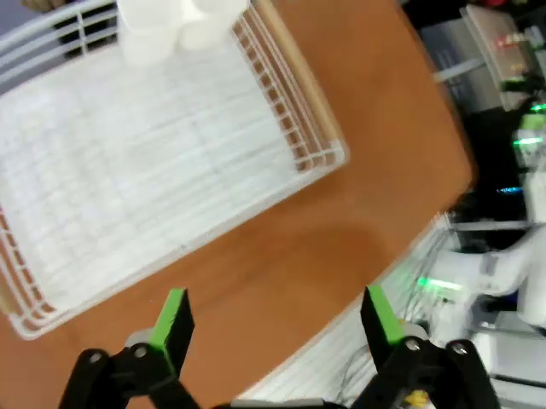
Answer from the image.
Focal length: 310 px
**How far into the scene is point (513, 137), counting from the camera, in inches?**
around 51.5in

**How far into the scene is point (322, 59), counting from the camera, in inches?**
around 21.5in

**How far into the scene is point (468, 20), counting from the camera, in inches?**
around 44.4in

